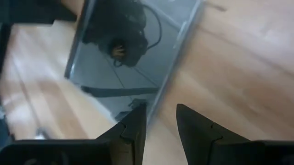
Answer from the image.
Prompt: How far ahead of the fingertips, in the direction they point, is the case seen at (133, 59)? Roughly is fine.
Response: 5 centimeters.

Prompt: Do the fingers need to come up or go down in the wrist cam's view to aim at the case seen at (133, 59)?
Response: Up.

Prompt: To center the gripper on the case seen at (133, 59), go left or right?
Response: Left.

